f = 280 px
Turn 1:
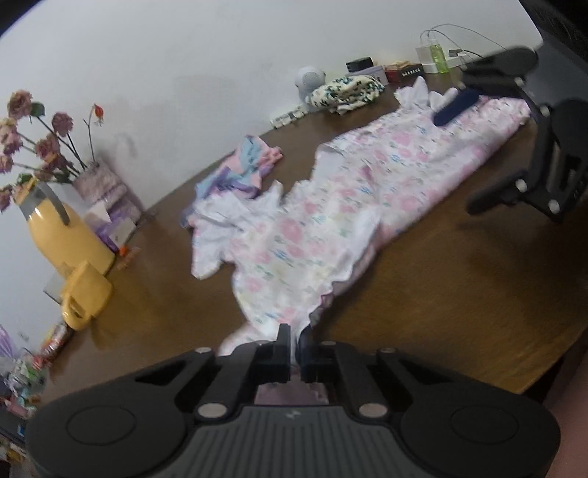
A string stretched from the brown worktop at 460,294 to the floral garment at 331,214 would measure 14cm.
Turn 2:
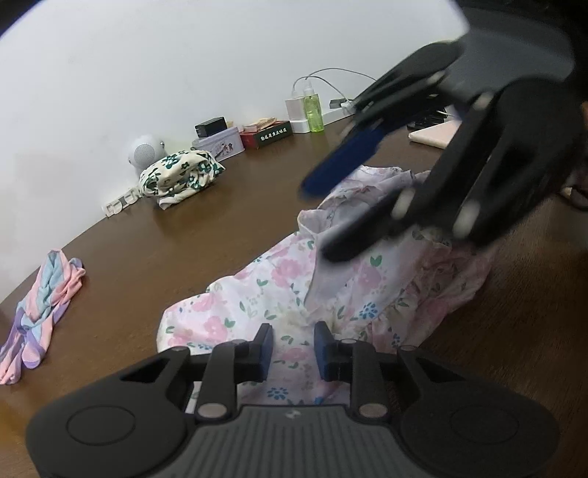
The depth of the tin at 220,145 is 55cm.
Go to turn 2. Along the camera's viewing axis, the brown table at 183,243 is 32cm out.
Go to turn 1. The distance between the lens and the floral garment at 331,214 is 26cm.
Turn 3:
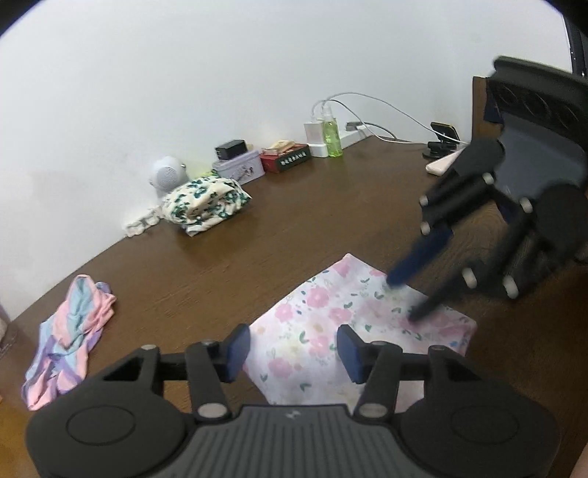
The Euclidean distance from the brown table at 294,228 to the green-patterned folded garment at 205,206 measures 16cm.
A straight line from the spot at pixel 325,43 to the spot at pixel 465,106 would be 88cm long.
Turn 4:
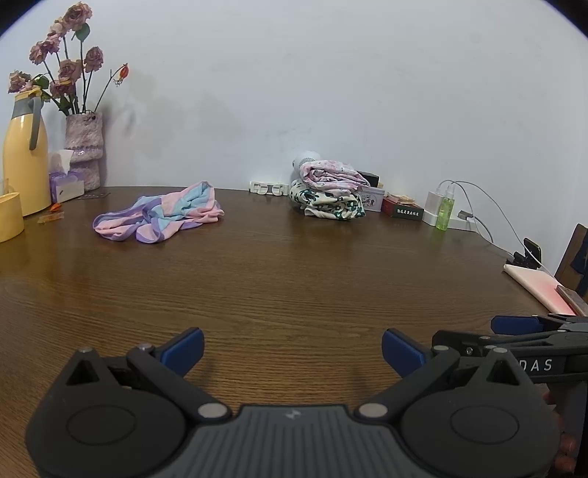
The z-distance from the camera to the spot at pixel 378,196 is 70cm.
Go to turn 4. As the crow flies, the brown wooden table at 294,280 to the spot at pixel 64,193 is 66cm.
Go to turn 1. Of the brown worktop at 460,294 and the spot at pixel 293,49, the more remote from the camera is the spot at pixel 293,49.
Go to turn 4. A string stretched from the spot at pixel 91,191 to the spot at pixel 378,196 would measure 84cm.
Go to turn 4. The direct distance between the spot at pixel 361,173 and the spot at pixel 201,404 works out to 72cm.
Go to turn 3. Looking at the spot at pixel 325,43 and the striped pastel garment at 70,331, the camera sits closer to the striped pastel garment at 70,331.
